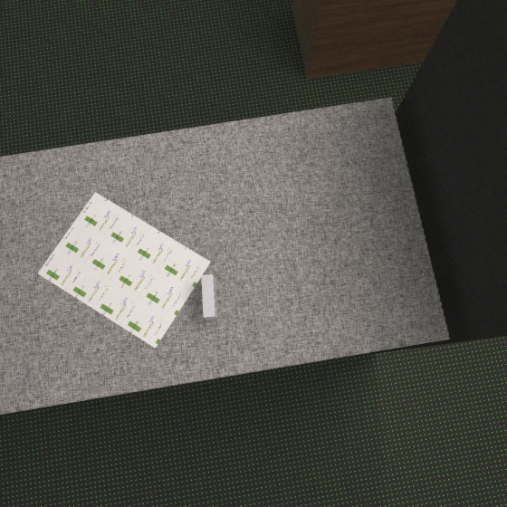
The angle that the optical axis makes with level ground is 77 deg.
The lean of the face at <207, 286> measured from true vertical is 90 deg.
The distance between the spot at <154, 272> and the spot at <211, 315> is 17.2 cm.
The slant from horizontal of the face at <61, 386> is 0 deg.
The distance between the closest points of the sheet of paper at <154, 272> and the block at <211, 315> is 1.0 cm.
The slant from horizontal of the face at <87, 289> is 0 deg.
